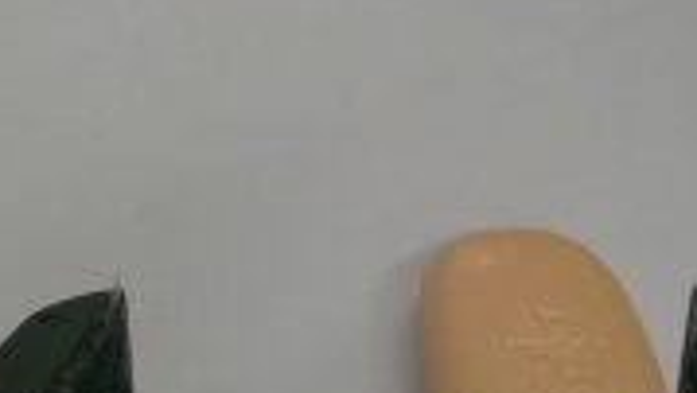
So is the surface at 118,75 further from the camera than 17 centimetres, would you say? Yes.
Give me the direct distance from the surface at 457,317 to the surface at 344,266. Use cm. ~4.6 centimetres.
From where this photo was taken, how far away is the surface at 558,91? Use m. ~0.306 metres.
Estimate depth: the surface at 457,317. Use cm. ~20.4 centimetres.
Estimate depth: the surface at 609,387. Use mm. ~193 millimetres.
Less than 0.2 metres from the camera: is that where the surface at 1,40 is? No.
